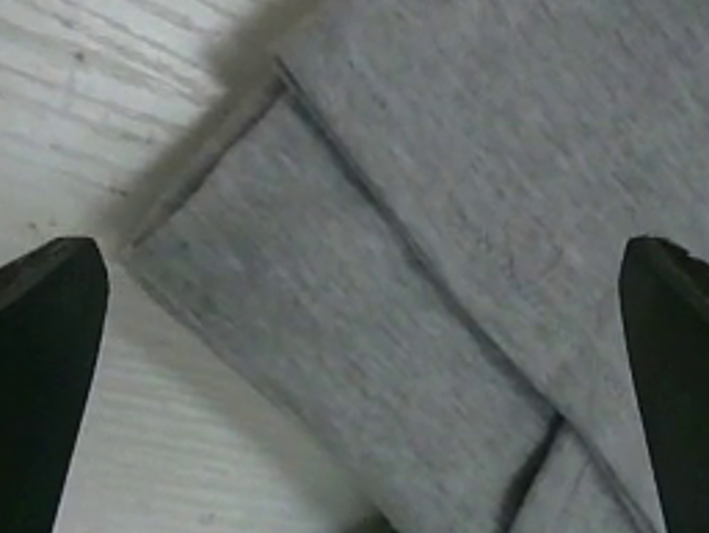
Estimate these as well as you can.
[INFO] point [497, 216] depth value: 0.22 m.
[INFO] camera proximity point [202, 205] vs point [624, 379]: Point [202, 205].
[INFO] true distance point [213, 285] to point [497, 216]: 0.06 m.
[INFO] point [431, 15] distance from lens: 0.20 m.
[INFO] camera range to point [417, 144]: 0.20 m.
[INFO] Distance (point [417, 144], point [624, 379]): 0.07 m.
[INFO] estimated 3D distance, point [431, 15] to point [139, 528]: 0.11 m.
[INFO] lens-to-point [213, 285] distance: 0.18 m.
